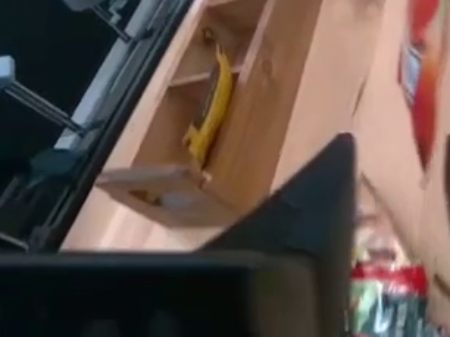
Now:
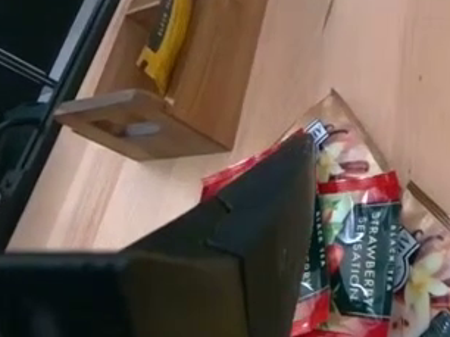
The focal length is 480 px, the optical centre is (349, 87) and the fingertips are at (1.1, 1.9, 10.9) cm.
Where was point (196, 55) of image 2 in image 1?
[233, 133]
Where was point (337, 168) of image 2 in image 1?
[365, 254]
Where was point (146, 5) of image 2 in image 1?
[188, 78]
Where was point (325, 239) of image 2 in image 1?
[351, 328]
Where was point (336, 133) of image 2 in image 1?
[364, 218]
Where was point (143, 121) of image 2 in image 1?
[179, 193]
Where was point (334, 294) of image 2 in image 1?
out of view
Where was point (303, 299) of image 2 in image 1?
out of view
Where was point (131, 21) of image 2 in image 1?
[173, 93]
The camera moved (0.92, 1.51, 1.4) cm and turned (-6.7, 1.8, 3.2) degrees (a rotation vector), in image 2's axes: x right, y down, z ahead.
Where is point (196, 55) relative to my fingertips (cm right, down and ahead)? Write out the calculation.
In image 1: (233, 133)
Lens distortion: small
Corrected for the turn = (233, 133) rotated by (6.7, -1.8, -3.2) degrees = (219, 84)
Disparity in y = 84 − 55 = 29 px
Pixels from centre = 84 − 87 = -3 px
Depth = (focal length × move down − pixels from centre × move ahead) / disparity = (480 × 1.51 − (-3) × 1.4) / 29 = (724.8 − (-4.2)) / 29 = 729 / 29 = 25.1 cm
Right of the camera = (x − centre x) × depth / focal length = (196 − 349) × 25.1 / 480 = -8.0 cm
Down from the camera = (y − centre y) × depth / focal length = (55 − 87) × 25.1 / 480 = -1.7 cm
Offset = (right, down, depth) − fingertips = (-8.0, -1.7, 25.1) − (1.1, 1.9, 10.9) = (-9.1, -3.6, 14.2) cm
Between the fingers? no
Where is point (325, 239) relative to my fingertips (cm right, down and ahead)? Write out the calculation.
In image 1: (351, 328)
Lens distortion: small
Corrected for the turn = (351, 328) rotated by (6.7, -1.8, -3.2) degrees = (347, 261)
Disparity in x = 347 − 325 = 22 px
Pixels from centre = 347 − 349 = -2 px
Depth = (focal length × move right − pixels from centre × move ahead) / disparity = (480 × 0.92 − (-2) × 1.4) / 22 = (441.6 − (-2.8)) / 22 = 444.4 / 22 = 20.2 cm
Right of the camera = (x − centre x) × depth / focal length = (325 − 349) × 20.2 / 480 = -1.0 cm
Down from the camera = (y − centre y) × depth / focal length = (239 − 87) × 20.2 / 480 = 6.4 cm
Offset = (right, down, depth) − fingertips = (-1.0, 6.4, 20.2) − (1.1, 1.9, 10.9) = (-2.1, 4.5, 9.3) cm
Between the fingers? no
